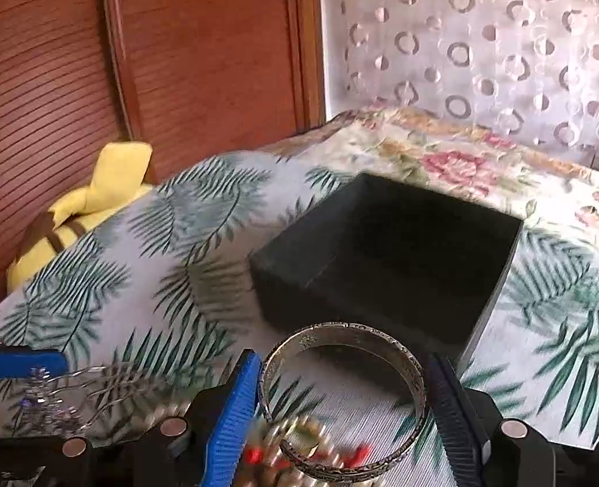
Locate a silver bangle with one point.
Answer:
(418,389)

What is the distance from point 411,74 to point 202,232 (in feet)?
6.517

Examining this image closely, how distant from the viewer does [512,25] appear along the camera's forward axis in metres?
1.346

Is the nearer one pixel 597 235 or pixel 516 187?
pixel 597 235

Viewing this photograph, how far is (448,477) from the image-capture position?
5.19 inches

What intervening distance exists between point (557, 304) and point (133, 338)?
0.310 meters

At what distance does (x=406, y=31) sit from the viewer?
1.740 meters

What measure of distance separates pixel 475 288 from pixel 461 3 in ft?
6.441

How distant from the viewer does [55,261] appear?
336 mm

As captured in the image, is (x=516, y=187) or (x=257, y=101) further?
(x=257, y=101)

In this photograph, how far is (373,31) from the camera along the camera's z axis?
73.18 inches

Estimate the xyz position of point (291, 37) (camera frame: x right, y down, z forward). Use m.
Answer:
(-0.052, -0.773, 1.177)

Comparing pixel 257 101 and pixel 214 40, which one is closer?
pixel 214 40

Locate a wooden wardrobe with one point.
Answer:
(29, 55)

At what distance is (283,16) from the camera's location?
3.646 feet

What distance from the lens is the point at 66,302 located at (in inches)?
10.94

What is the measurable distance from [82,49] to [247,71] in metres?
0.575

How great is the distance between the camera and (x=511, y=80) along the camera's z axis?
1522mm

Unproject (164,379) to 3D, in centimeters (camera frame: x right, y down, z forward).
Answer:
(-8.9, 8.4, 20.3)
